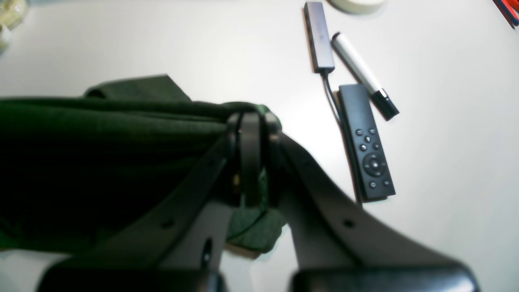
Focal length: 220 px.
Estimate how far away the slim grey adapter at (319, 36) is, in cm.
33.0
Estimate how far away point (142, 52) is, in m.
0.288
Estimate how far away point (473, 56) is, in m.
0.366
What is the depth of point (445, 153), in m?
0.309
